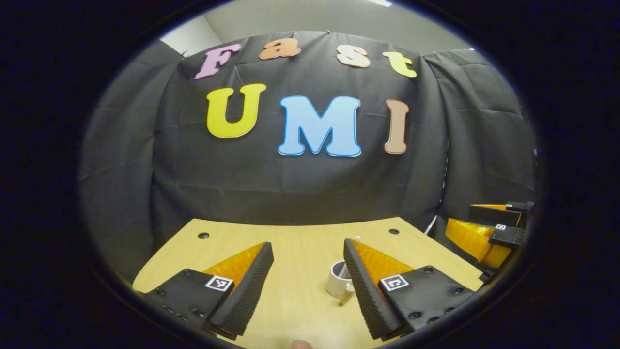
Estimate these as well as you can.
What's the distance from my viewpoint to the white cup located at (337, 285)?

Roughly 29.1 cm from the viewpoint.

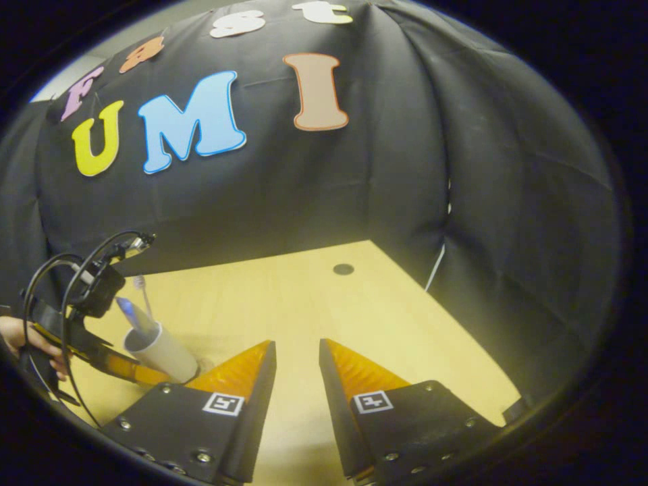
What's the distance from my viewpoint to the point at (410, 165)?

Roughly 56.6 cm from the viewpoint.

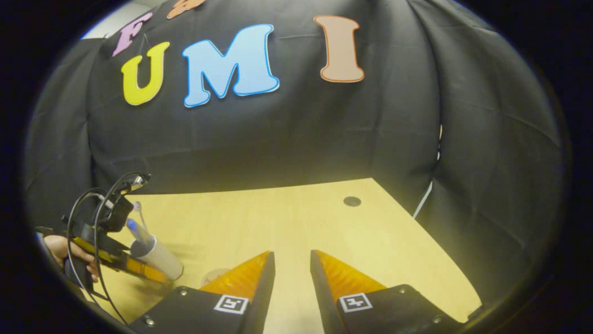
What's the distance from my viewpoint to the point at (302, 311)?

Roughly 17.7 cm from the viewpoint.

